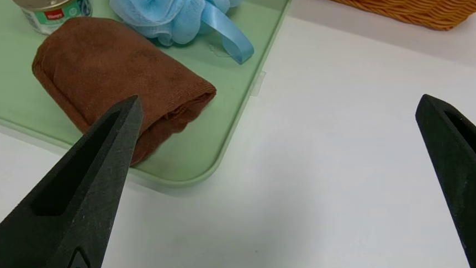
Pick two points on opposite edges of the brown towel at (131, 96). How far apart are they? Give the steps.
Physical span: about 12.2 cm
Edge pixels: (47, 38), (180, 130)
Span in pixels = sqrt((180 - 47)^2 + (130 - 38)^2) = 162 px
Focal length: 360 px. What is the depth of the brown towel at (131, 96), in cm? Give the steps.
Distance = focal length * physical span / span in pixels = 360 * 12.2 / 162 = 27.1 cm
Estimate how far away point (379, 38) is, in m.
0.369
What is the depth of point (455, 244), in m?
0.260
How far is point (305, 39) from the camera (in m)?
0.363
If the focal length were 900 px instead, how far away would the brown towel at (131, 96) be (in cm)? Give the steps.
Distance = focal length * physical span / span in pixels = 900 * 12.2 / 162 = 67.8 cm
